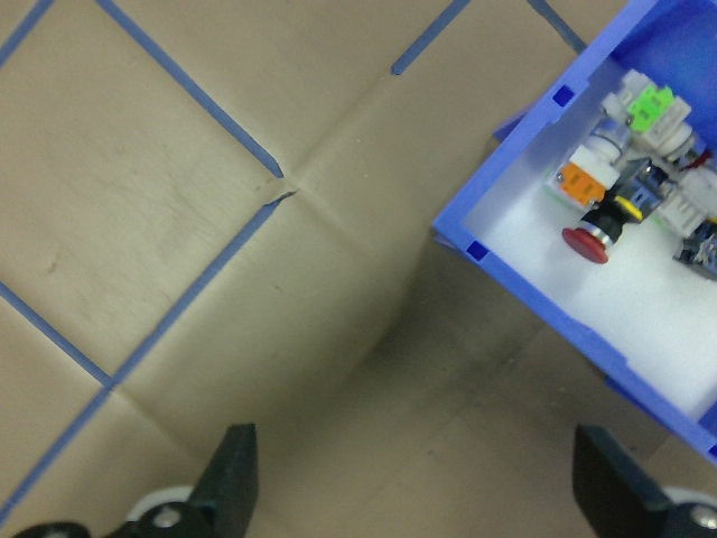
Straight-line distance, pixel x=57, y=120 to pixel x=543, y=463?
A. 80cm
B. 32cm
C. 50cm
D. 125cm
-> C.
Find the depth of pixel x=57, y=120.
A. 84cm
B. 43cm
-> B.
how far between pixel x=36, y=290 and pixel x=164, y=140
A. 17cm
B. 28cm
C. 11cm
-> A.
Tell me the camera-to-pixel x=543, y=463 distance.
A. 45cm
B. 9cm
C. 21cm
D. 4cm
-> A.
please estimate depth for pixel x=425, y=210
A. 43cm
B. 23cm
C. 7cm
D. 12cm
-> A.
